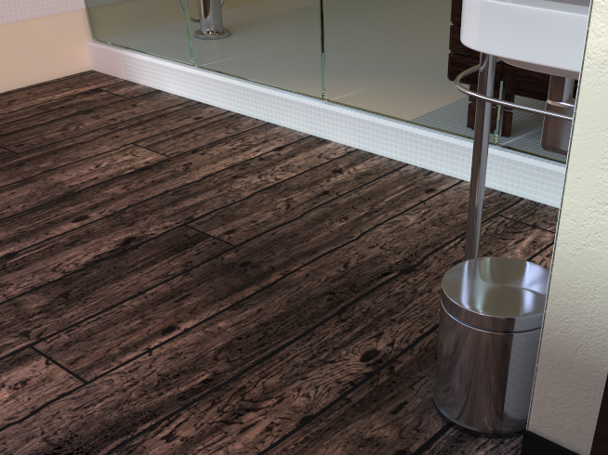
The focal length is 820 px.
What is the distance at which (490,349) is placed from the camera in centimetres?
138

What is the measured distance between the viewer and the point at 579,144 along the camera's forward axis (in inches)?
42.2

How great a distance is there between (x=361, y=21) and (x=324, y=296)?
105 centimetres

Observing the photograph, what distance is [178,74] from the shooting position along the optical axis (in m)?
3.33

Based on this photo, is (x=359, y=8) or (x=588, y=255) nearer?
(x=588, y=255)

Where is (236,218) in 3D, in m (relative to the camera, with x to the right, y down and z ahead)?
(-0.19, -0.02, 2.35)

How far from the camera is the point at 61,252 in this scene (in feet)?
7.25

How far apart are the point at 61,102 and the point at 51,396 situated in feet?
6.30

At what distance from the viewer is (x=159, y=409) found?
162cm

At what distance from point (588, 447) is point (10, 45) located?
115 inches

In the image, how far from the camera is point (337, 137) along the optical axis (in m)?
2.85

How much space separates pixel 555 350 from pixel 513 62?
48 cm

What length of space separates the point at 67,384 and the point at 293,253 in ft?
2.25

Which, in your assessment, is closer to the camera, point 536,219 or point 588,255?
point 588,255

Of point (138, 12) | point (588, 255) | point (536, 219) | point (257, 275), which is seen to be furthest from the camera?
point (138, 12)

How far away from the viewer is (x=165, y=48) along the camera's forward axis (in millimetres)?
3366

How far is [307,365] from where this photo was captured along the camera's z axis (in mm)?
1718

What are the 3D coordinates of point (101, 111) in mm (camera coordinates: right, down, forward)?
(-766, -438, 3228)

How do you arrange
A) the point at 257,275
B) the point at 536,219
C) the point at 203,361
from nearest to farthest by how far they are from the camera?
the point at 203,361 → the point at 257,275 → the point at 536,219

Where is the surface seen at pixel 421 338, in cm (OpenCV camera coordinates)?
(26, 24, 179)

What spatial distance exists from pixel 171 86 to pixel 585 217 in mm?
2520

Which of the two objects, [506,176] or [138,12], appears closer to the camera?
[506,176]

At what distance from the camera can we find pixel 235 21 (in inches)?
119
